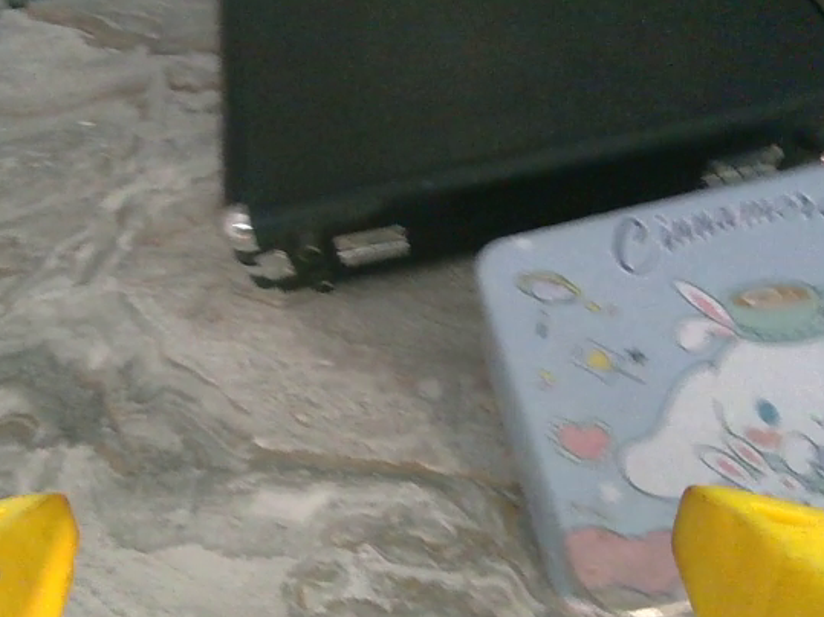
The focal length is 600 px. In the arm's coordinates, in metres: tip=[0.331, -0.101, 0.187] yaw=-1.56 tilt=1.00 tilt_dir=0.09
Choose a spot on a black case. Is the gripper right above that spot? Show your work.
Black case: at (437, 93)
Spot straight below the gripper: (424, 610)
Error right in the image ≈ 0.020 m
Error up in the image ≈ 0.214 m
Image right, in the arm's axes = (cos(yaw), sin(yaw)) = (cos(-1.56), sin(-1.56)) = (0.011, -1.000)
Image up, in the arm's axes = (-sin(yaw), cos(yaw)) = (1.000, 0.011)
Move = error right × image right + error up × image up = 0.020 × (0.011, -1.000) + 0.214 × (1.000, 0.011) = (0.214, -0.018) m
Target = tip + move = (0.331, -0.101) + (0.214, -0.018) = (0.545, -0.119) m
Length of the move = √(0.214² + (-0.018)²) = 0.215 m
Lined up (within 0.02 m)? 0.215 ≥ 0.02, so no
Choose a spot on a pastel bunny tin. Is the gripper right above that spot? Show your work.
Pastel bunny tin: at (665, 336)
Spot straight below the gripper: (424, 610)
Error right in the image ≈ 0.087 m
Error up in the image ≈ 0.075 m
Image right, in the arm's axes = (cos(yaw), sin(yaw)) = (cos(-1.56), sin(-1.56)) = (0.011, -1.000)
Image up, in the arm's axes = (-sin(yaw), cos(yaw)) = (1.000, 0.011)
Move = error right × image right + error up × image up = 0.087 × (0.011, -1.000) + 0.075 × (1.000, 0.011) = (0.076, -0.086) m
Target = tip + move = (0.331, -0.101) + (0.076, -0.086) = (0.407, -0.187) m
Length of the move = √(0.076² + (-0.086)²) = 0.115 m
Lined up (within 0.02 m)? 0.115 ≥ 0.02, so no
